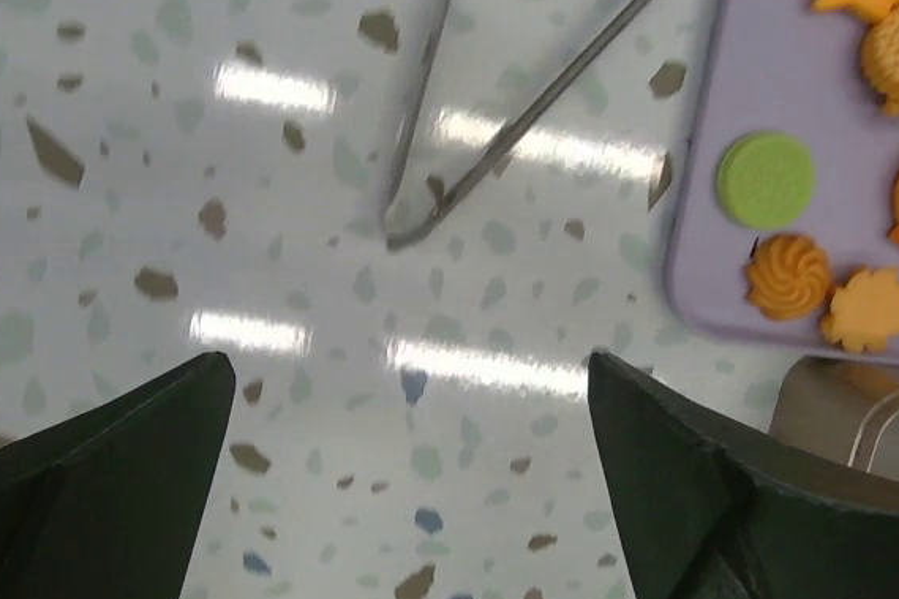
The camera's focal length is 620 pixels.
**How much distance separates the camera from the lilac tray located at [784, 65]? Reply in plain English.**
I'd estimate 27.9 cm.

**What's the sideways correction so the jaws line up with the lilac tray located at [784, 65]? Reply in plain English.**
That's 16.6 cm to the right.

